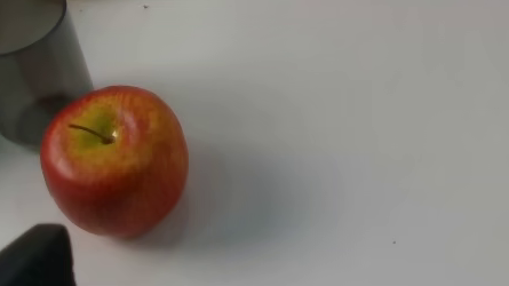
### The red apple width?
2.9 inches

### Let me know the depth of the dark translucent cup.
14.7 inches

